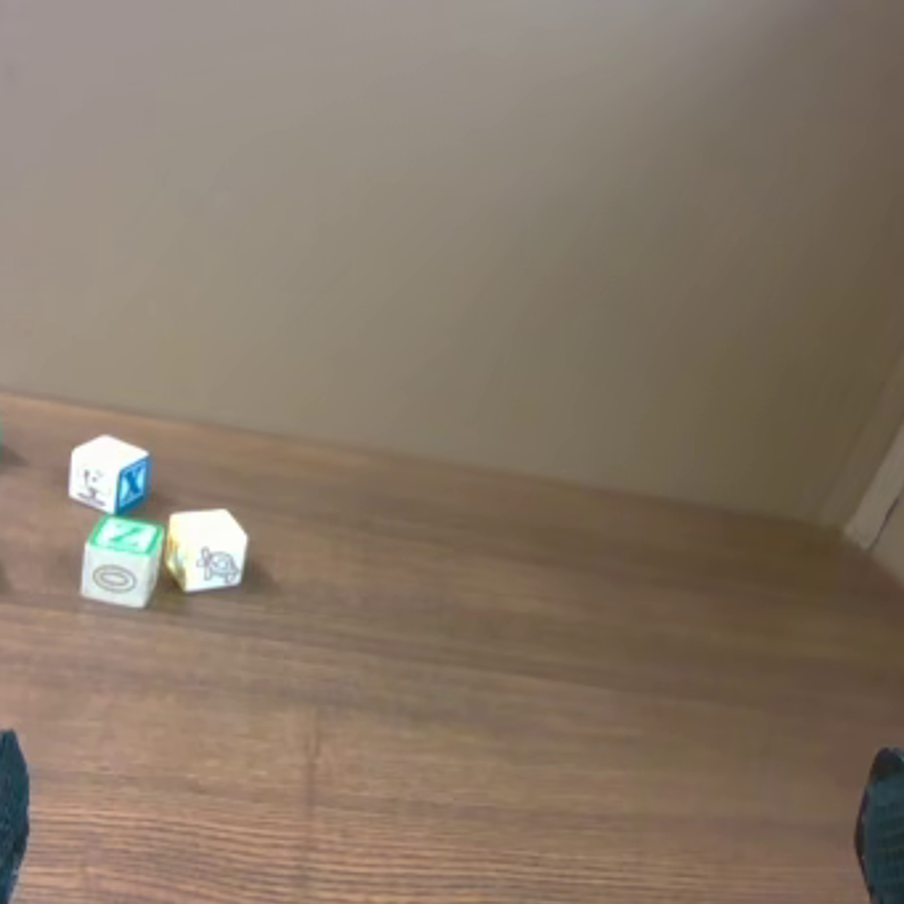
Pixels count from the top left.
1. Is the green-faced cube at column 125, row 542 narrow enough for fingers limited to a 3 inches opening?
Yep
2. Is it left or right that the white cube at column 208, row 539 needs to move in order to be horizontally centred in the image?
Right
3. Picture the camera frozen in place: which way must the green-faced cube at column 125, row 542 move to reach the horizontal centre of the image?
Right
